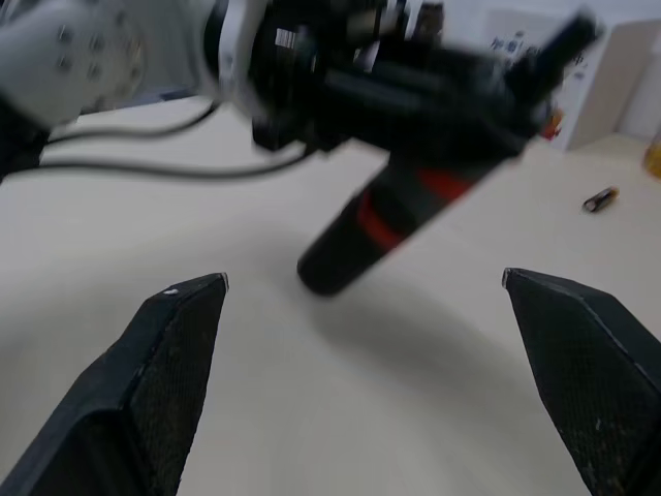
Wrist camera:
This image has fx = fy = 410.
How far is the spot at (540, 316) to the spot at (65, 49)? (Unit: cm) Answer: I'd say 19.6 cm.
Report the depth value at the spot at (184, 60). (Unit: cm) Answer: 19.1 cm from the camera.
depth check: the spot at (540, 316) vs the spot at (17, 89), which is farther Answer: The spot at (17, 89), by depth.
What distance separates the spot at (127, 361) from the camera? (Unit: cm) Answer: Around 6.2 cm.
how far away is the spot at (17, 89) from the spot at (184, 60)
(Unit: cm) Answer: ~6.9 cm
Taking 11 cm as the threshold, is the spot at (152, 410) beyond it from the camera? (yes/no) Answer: no
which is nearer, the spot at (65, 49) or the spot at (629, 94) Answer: The spot at (65, 49) is closer.
